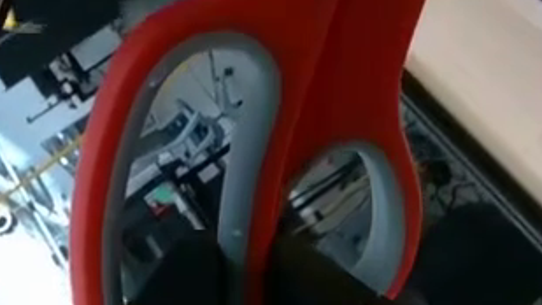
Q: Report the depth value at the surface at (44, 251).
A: 379.3cm.
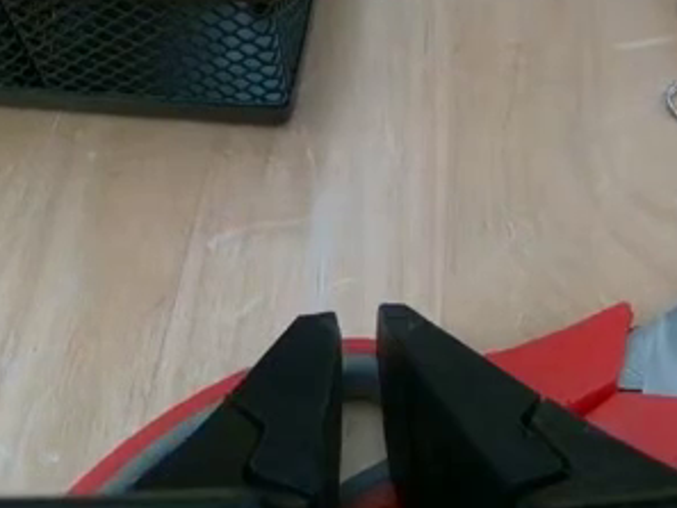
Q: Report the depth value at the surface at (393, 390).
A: 9.7cm.
